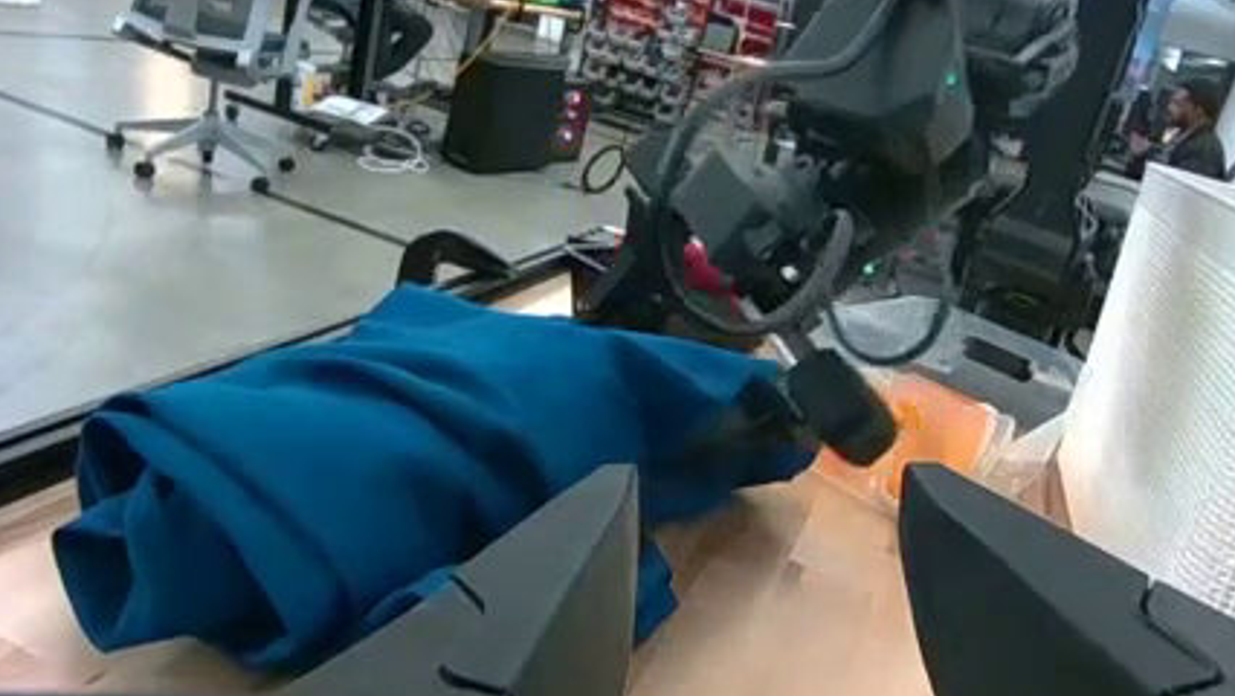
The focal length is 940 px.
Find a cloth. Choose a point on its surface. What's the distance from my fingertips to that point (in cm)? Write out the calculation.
Where the fingertips would meet: pixel (779, 498), depth ≈ 11.0 cm
Cloth: pixel (300, 479), depth ≈ 30.0 cm
Ahead = object depth - fingertip depth = 30.0 - 11.0 = 19.0 cm
Right of the fingertips ≈ -13.6 cm
Down from the fingertips ≈ 2.8 cm
Distance = √(ahead² + right² + down²) = √(19.0² + (-13.6)² + 2.8²) = 23.5 cm
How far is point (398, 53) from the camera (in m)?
4.78
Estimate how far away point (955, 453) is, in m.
0.52
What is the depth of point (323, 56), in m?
4.65
